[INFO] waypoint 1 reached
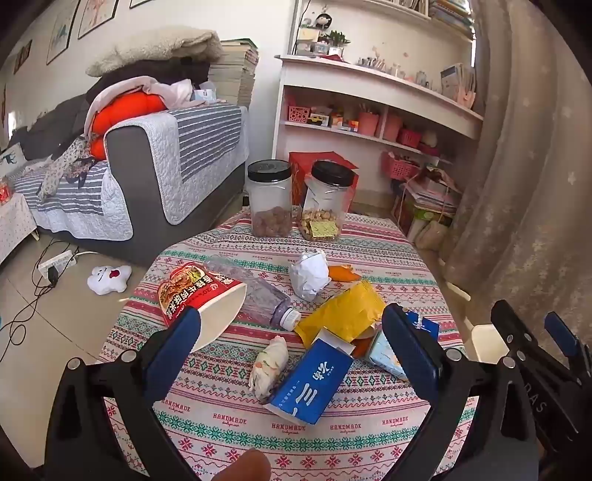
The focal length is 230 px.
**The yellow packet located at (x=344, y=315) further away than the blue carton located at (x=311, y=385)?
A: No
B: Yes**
B: Yes

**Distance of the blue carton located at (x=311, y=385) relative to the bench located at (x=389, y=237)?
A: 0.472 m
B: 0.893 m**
A: 0.472 m

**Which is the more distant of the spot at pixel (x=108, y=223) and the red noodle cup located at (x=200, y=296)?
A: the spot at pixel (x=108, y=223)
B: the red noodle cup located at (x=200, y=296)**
A: the spot at pixel (x=108, y=223)

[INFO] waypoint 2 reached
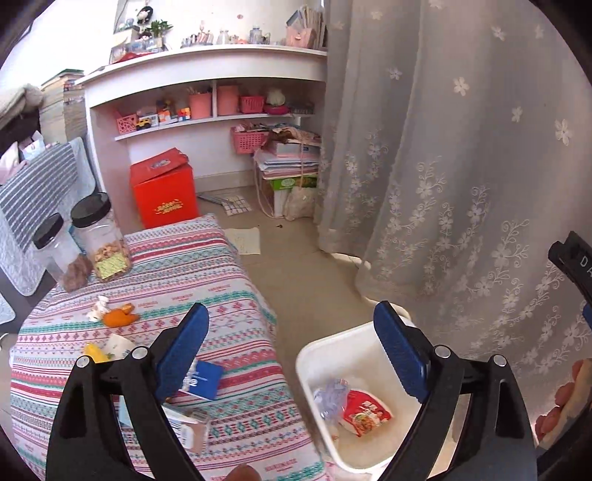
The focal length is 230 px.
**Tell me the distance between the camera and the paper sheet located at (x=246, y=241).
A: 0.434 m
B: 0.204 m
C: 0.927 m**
C: 0.927 m

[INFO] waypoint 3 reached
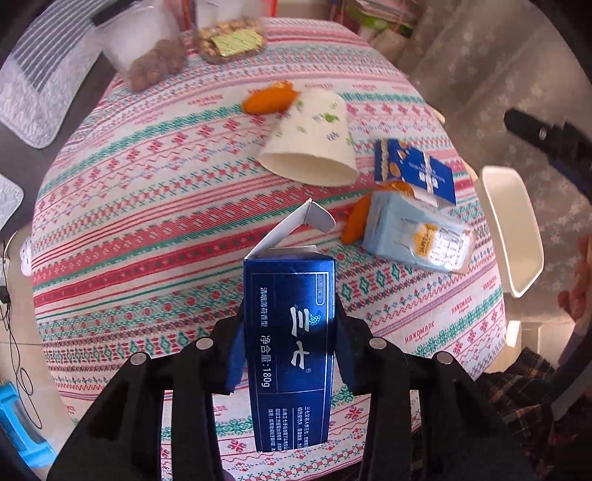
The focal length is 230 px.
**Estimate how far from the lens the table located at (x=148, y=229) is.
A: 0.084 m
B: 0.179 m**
B: 0.179 m

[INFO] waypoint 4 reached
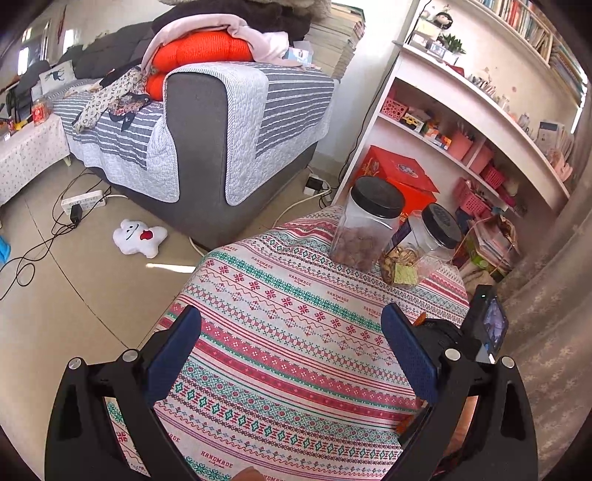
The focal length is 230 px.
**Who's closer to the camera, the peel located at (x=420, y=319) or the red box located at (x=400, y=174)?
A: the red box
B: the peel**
B: the peel

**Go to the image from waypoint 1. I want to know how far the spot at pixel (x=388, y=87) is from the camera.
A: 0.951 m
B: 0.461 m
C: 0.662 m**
C: 0.662 m

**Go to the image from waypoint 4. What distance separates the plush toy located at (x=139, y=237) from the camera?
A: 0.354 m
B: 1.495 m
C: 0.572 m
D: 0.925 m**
C: 0.572 m

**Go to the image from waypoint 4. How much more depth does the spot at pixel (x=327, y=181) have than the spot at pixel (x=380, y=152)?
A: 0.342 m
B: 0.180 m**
B: 0.180 m

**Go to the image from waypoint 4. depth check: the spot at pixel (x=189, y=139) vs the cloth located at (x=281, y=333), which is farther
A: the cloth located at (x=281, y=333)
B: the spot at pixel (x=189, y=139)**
B: the spot at pixel (x=189, y=139)

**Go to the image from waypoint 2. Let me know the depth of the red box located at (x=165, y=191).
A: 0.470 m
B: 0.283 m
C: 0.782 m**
C: 0.782 m

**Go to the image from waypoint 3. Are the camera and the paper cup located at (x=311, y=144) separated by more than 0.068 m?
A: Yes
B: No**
A: Yes

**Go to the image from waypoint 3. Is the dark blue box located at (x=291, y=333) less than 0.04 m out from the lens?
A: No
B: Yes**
A: No

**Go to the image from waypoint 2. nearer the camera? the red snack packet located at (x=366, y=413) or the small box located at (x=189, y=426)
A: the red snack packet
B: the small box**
B: the small box

